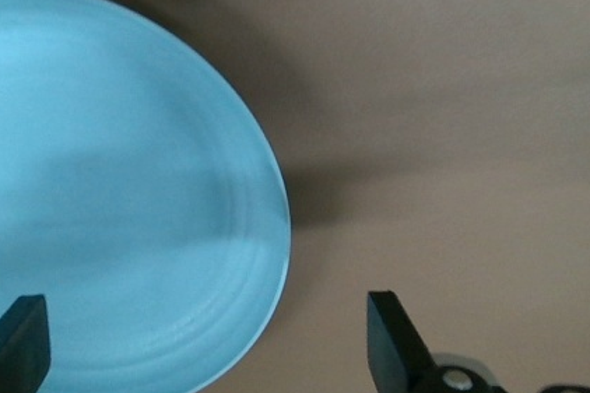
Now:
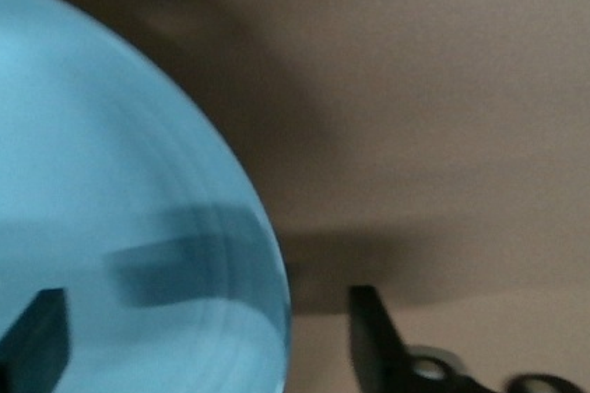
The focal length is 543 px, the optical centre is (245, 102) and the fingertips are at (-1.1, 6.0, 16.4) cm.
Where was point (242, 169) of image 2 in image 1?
[255, 121]
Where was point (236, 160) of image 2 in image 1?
[251, 115]
